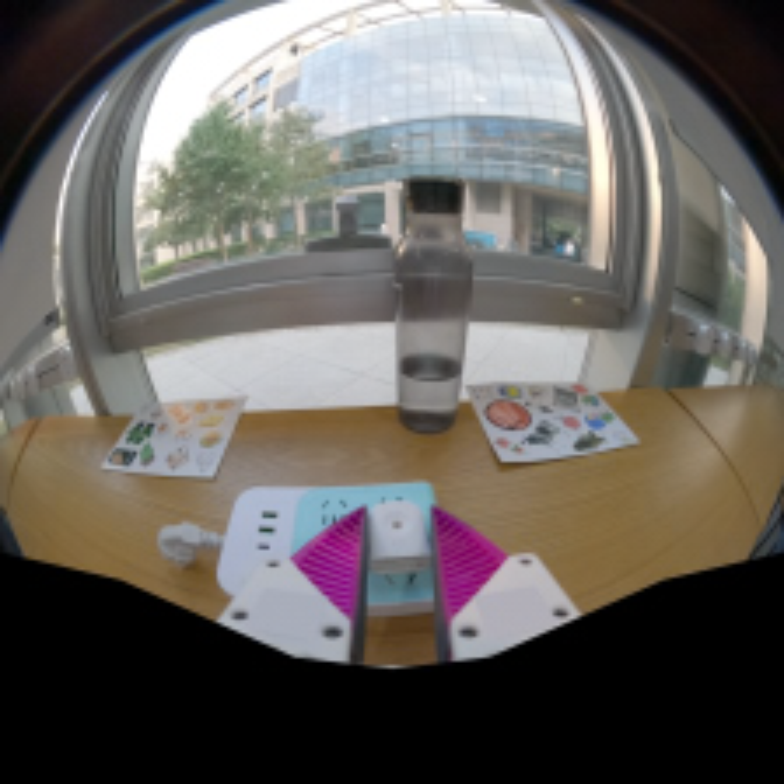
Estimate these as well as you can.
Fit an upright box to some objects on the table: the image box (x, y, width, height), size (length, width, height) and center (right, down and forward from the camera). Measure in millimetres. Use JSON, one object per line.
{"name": "white power plug", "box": [158, 522, 66, 45], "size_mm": [58, 22, 40], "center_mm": [-154, 121, 175]}

